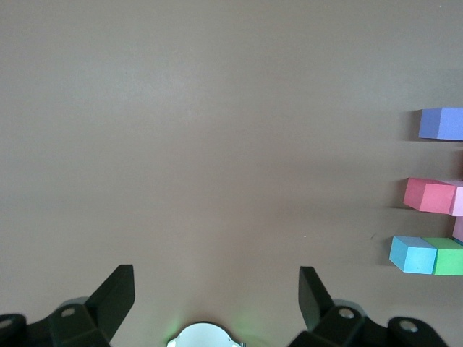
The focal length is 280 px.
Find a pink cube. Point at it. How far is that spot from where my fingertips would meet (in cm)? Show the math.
Where the fingertips would meet: at (216, 282), depth ~ 16.4 cm
Pink cube: at (428, 195), depth ~ 55.5 cm
Forward = object depth - fingertip depth = 55.5 - 16.4 = 39.1 cm
Right of the fingertips ~ 40.0 cm
Down from the fingertips ~ -2.4 cm
Distance = sqrt(forward**2 + right**2 + down**2) = sqrt(39.1**2 + 40.0**2 + (-2.4)**2) = 56.0 cm
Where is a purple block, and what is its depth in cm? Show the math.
Position in the image: (441, 123)
Edge pixels: (440, 108), (440, 139)
Size in the image = 139 - 108 = 31 px
Physical size ~ 5.9 cm
Distance from the camera = focal length * physical size / size in the image = 280 * 5.9 / 31 = 53.3 cm
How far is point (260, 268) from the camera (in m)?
0.665
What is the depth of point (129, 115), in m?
0.602
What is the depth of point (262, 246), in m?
0.654
